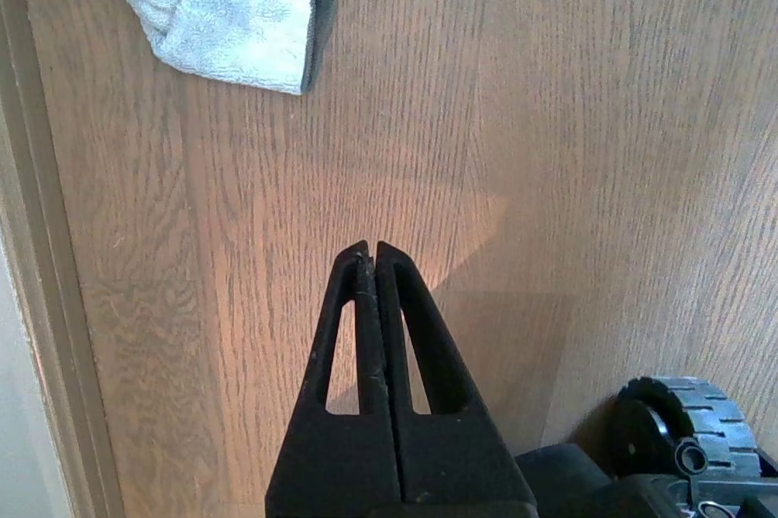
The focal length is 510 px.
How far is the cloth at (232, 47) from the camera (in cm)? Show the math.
Physical span: about 13.2 cm
Opposite edges: (151, 47), (319, 47)
Span in the image = 319 - 151 = 168 px
Distance = focal length * physical span / span in the image = 510 * 13.2 / 168 = 40.1 cm
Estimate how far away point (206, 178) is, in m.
0.45
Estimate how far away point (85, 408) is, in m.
0.51
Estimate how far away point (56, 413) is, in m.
0.47
